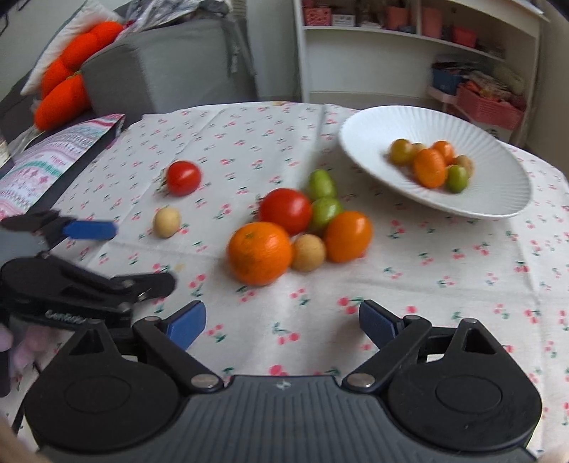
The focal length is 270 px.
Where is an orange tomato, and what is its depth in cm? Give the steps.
Pixel: (348, 233)
Edge pixels: (324, 241), (372, 231)
Size in pixels = sqrt((372 - 324)**2 + (241 - 231)**2) = 49 px
True size ~ 3.5 cm
Distance from the camera = focal length * true size / size in pixels = 270 * 3.5 / 49 = 19.3 cm
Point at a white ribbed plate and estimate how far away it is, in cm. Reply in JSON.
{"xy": [498, 192], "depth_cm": 19.0}
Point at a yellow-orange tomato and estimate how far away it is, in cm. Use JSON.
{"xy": [443, 147], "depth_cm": 23.3}
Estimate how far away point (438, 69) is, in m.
0.89
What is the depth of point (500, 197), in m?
0.18
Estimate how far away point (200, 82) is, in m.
0.59
